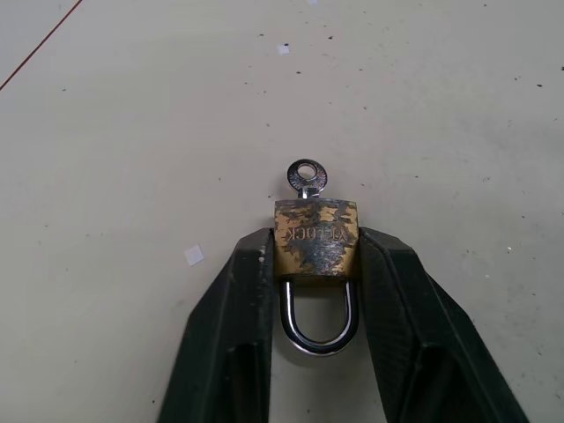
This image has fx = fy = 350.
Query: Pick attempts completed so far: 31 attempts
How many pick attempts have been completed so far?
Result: So far, 31 pick attempts have been completed.
Query: How far away does the key near (307, 178) sit from the point where this was shot? No need to be exact. Tell me briefly.
Result: The camera is 102 millimeters from the key near (307, 178).
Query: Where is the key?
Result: In the padlock
Query: how far past pixel (276, 360) is pixel (547, 91), depth-wise
No need to be exact. Tell me briefly.
Result: About 34 millimeters further away.
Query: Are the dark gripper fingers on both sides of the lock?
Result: Yes, there is a dark finger on each side of it.
Query: Depth reading at pixel (287, 39)? No need to be exact. Tell me briefly.
Result: That's 147 millimeters.
Query: pixel (339, 81) or the brass padlock near (315, 237) nearer to camera
Tell me briefly.
Result: The brass padlock near (315, 237).
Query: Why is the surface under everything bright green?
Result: It's not green; it's pale grey or off-white.
